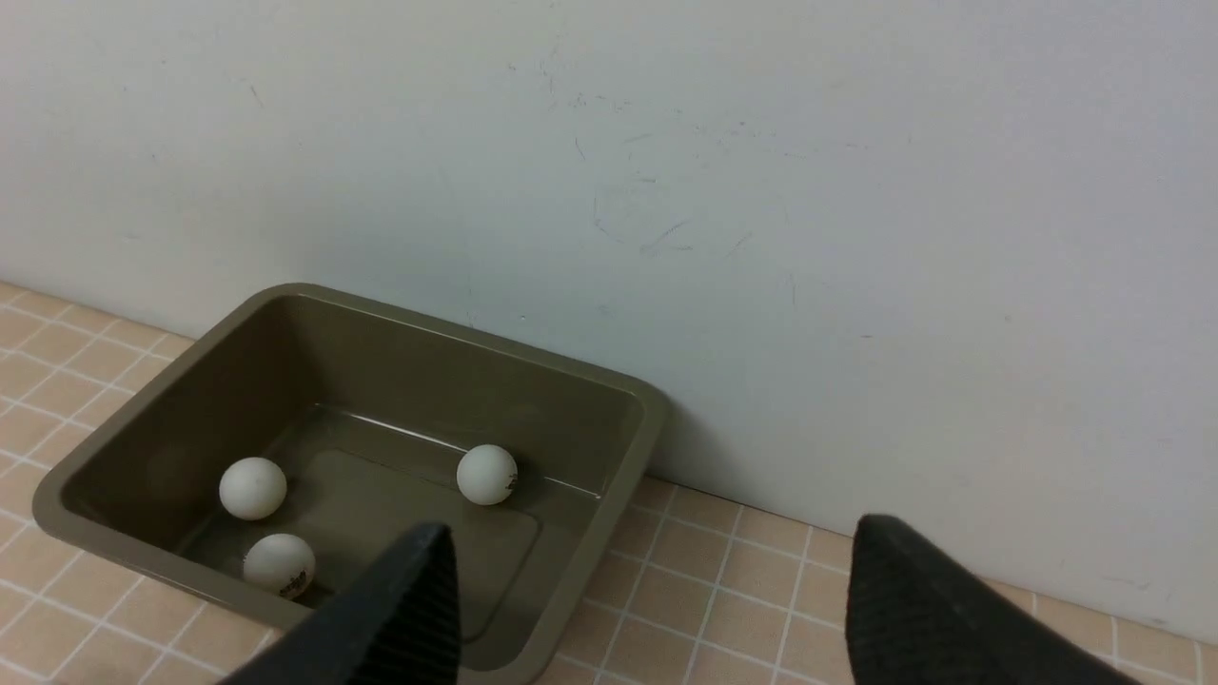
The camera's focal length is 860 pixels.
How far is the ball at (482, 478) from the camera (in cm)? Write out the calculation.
True span ≈ 4.0 cm
Endpoints: (465, 496), (509, 452)
Span in pixels = √((509 − 465)² + (496 − 452)²) = 62 px
Depth = focal length × true span ÷ span in pixels = 860 × 4.0 ÷ 62 = 55.5 cm
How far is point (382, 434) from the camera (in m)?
0.629
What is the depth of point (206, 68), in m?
0.522
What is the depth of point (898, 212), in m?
0.429
